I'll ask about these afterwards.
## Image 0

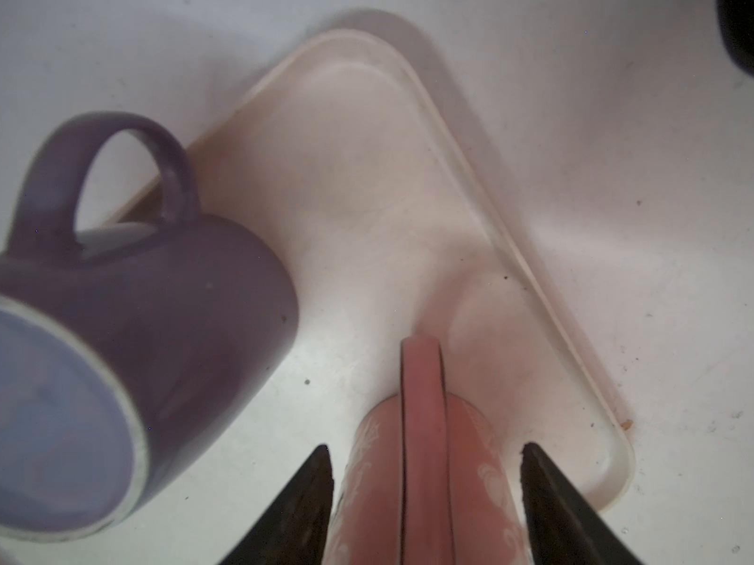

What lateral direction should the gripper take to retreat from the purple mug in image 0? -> Right.
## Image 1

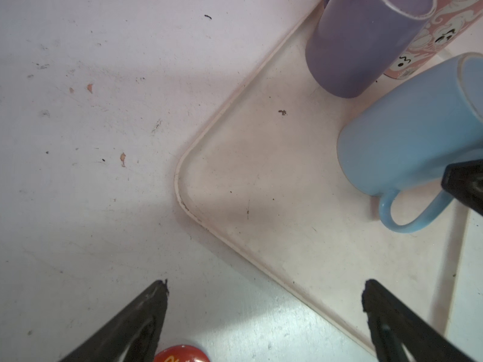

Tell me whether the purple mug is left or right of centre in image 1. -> Right.
